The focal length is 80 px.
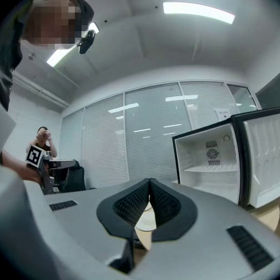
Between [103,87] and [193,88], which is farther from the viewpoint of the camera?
[103,87]

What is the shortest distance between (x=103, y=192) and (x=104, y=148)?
1557 millimetres

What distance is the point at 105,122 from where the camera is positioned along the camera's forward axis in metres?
1.59

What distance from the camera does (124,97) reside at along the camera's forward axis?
1576mm

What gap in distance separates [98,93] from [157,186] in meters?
2.37

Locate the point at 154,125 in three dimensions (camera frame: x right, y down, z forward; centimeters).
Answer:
(24.1, -23.6, 131.0)

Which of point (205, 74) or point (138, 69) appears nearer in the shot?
point (205, 74)

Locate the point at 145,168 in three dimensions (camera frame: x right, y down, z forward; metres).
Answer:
(0.082, 0.433, 1.232)

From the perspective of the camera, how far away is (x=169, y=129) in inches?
48.43

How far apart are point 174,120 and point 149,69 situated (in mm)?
1411

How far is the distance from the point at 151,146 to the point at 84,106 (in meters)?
1.98

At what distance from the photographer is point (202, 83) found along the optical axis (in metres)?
1.19

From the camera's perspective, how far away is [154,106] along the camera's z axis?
1368 millimetres

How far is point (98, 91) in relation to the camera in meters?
1.86

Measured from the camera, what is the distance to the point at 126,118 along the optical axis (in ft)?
4.84

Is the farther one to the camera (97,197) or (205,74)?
(205,74)

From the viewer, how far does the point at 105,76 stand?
1925mm
